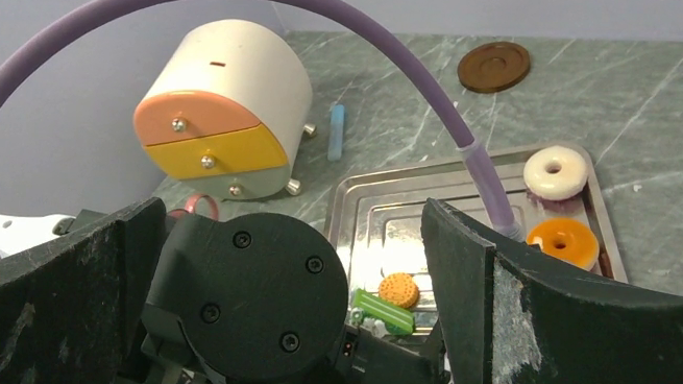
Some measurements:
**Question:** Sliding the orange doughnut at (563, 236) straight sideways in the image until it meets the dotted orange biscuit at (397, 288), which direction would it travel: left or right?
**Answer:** Left

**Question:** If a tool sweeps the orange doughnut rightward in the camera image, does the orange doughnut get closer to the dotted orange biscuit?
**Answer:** No

